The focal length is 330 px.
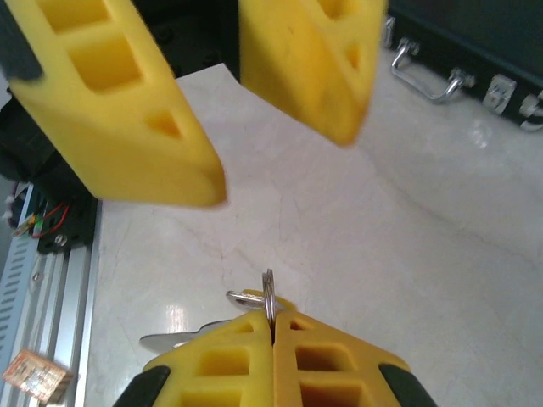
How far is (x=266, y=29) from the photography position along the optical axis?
0.304ft

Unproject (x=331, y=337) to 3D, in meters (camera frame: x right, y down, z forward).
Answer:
(0.014, 0.030, 0.074)

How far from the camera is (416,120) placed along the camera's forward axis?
1.395ft

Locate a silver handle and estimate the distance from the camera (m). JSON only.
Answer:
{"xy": [424, 78], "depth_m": 0.461}

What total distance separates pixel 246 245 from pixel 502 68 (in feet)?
1.13

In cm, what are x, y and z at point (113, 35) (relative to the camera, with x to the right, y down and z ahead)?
(-2.9, -3.2, 6.2)

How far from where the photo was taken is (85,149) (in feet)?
0.20

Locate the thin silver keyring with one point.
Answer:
(268, 296)

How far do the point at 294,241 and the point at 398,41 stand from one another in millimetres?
343

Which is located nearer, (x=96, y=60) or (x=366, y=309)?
(x=96, y=60)

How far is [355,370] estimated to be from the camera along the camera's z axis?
62mm

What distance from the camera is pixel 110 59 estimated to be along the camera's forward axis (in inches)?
2.47

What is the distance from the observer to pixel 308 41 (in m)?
0.08

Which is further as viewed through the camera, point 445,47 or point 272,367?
point 445,47

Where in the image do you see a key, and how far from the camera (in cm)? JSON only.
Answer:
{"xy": [248, 298], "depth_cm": 32.6}

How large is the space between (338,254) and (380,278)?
4.6 cm

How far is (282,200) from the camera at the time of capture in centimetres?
39.6

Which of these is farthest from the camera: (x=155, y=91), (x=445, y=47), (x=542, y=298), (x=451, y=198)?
(x=445, y=47)

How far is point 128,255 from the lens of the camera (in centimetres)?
39.4

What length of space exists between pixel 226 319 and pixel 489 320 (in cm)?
23.6
